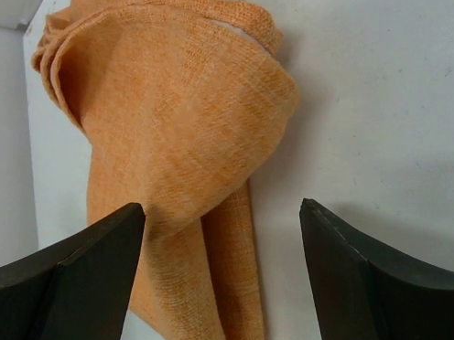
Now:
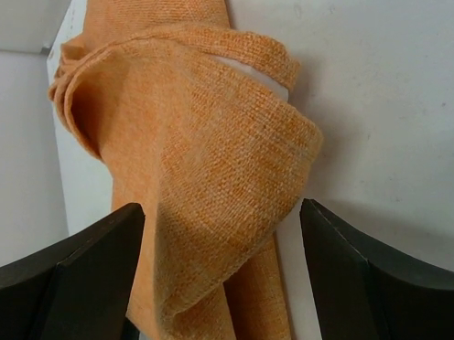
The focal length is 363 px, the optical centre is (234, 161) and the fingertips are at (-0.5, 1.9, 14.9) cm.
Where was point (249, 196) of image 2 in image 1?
[235, 135]
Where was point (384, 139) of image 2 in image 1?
[351, 101]
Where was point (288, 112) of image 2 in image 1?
[273, 66]
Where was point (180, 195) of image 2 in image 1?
[171, 138]
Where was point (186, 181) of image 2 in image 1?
[177, 127]
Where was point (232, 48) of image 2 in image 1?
[225, 13]
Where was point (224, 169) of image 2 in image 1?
[214, 113]
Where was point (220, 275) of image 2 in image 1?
[204, 204]
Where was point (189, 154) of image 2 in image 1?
[180, 105]
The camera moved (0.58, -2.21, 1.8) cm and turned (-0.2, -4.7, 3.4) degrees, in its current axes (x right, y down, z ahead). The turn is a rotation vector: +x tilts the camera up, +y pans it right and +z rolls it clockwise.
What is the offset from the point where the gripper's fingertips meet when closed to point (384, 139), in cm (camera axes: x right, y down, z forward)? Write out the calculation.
Same point in image 1: (351, 101)
Lens distortion: small
With the camera's turn undone = (351, 101) rotated by (0.2, 4.7, -3.4) degrees = (381, 90)
Parallax in y = 90 − 139 = -49 px
Pixels from centre = 90 − 161 = -71 px
Depth = (focal length × move down − pixels from centre × move ahead) / parallax = (363 × (-2.21) − (-71) × 1.8) / (-49) = (-802.23 − (-127.8)) / (-49) = -674.43 / (-49) = 13.8 cm
Right of the camera = (x − centre x) × depth / focal length = (384 − 234) × 13.8 / 363 = 5.7 cm
Down from the camera = (y − centre y) × depth / focal length = (139 − 161) × 13.8 / 363 = -0.8 cm
From the fingertips = (right, down, depth) − fingertips = (5.7, -0.8, 13.8) − (-0.5, 1.9, 14.9) = (6.2, -2.7, -1.1) cm
Between the fingers? no
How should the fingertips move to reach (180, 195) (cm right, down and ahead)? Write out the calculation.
Same point in image 1: (171, 138)
Lens distortion: small
With the camera's turn undone = (171, 138) rotated by (0.2, 4.7, -3.4) degrees = (200, 140)
Parallax in y = 140 − 195 = -55 px
Pixels from centre = 140 − 161 = -21 px
Depth = (focal length × move down − pixels from centre × move ahead) / parallax = (363 × (-2.21) − (-21) × 1.8) / (-55) = (-802.23 − (-37.8)) / (-55) = -764.43 / (-55) = 13.9 cm
Right of the camera = (x − centre x) × depth / focal length = (180 − 234) × 13.9 / 363 = -2.1 cm
Down from the camera = (y − centre y) × depth / focal length = (195 − 161) × 13.9 / 363 = 1.3 cm
From the fingertips = (right, down, depth) − fingertips = (-2.1, 1.3, 13.9) − (-0.5, 1.9, 14.9) = (-1.6, -0.6, -1.0) cm
Between the fingers? maybe
